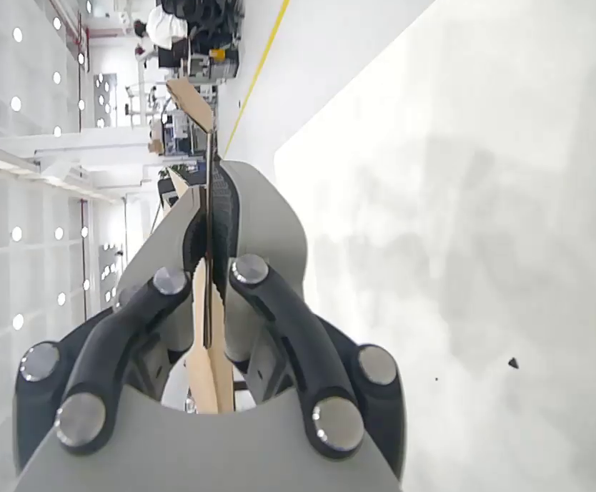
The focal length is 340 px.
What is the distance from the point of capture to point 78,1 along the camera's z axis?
5.511 metres

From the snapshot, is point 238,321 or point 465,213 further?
point 465,213

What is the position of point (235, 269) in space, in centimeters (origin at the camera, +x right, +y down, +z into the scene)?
(-1.6, 0.6, 8.7)

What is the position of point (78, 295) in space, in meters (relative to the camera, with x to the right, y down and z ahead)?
(-4.392, 1.084, 6.372)

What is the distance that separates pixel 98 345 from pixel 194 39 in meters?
3.710

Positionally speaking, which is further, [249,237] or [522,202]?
[522,202]

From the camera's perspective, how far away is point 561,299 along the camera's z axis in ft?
0.775

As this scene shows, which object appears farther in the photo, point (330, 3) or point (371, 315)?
point (330, 3)

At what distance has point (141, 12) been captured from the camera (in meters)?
5.477

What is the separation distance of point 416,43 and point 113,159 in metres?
5.372

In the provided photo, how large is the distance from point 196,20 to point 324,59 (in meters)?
1.891

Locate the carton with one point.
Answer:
(213, 372)

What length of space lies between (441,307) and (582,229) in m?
0.149

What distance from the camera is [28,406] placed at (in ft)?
0.189

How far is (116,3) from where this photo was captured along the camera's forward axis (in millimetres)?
5268

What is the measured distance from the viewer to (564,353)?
0.788 feet

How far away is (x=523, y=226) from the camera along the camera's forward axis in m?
0.249

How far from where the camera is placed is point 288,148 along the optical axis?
682 mm
